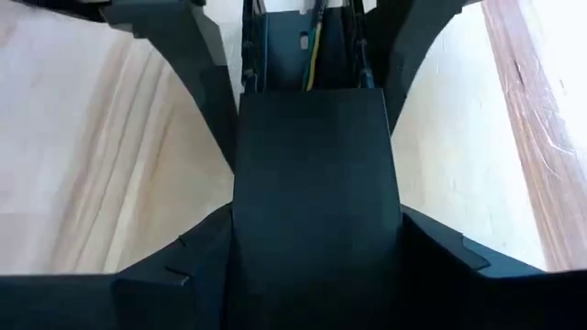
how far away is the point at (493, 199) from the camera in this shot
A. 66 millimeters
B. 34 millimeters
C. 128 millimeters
C
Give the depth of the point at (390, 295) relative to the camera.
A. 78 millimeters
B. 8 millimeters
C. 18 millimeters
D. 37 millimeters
A
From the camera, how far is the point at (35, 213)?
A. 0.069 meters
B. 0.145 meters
B
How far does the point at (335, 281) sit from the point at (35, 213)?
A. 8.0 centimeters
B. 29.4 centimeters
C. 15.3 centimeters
C
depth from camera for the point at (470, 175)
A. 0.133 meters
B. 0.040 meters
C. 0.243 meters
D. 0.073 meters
A
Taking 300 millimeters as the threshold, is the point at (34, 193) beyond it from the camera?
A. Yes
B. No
B
